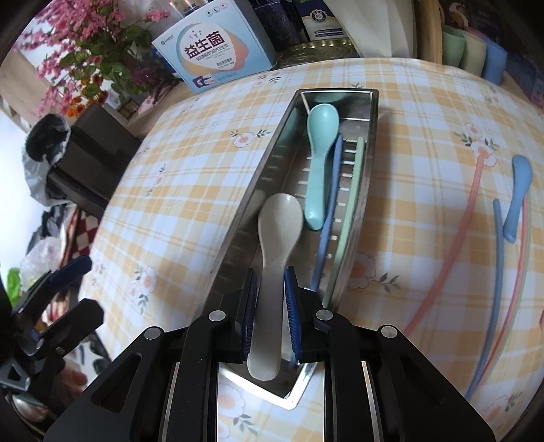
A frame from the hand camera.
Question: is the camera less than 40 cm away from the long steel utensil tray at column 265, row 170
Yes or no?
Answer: Yes

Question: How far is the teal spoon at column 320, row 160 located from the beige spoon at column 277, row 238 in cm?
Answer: 8.8 cm

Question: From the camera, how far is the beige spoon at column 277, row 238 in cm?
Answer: 15.2 cm

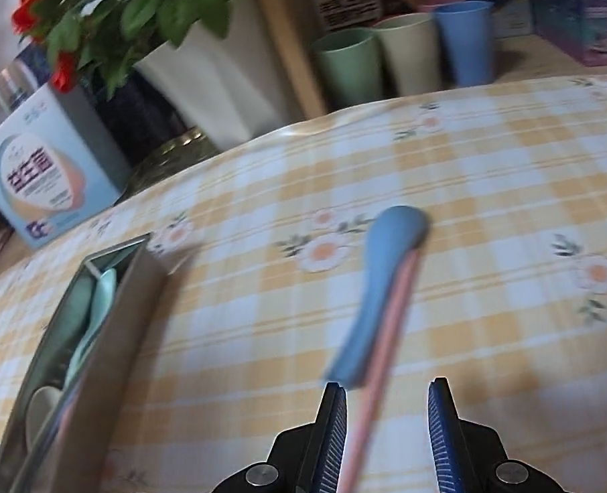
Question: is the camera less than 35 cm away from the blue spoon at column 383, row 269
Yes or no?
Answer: Yes

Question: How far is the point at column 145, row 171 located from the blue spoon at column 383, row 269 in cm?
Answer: 55.7 cm

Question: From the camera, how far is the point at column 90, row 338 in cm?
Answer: 30.2 cm

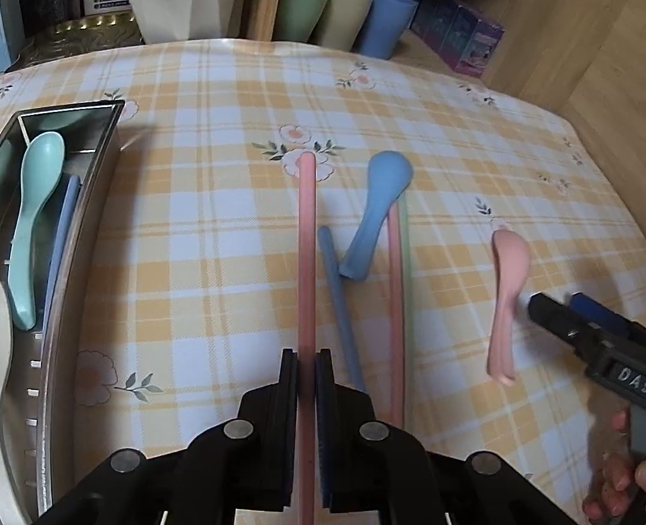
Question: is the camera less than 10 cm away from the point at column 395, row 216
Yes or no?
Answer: No

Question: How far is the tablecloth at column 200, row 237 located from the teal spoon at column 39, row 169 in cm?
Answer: 13.4 cm

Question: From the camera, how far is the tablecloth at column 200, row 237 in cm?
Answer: 21.4 cm

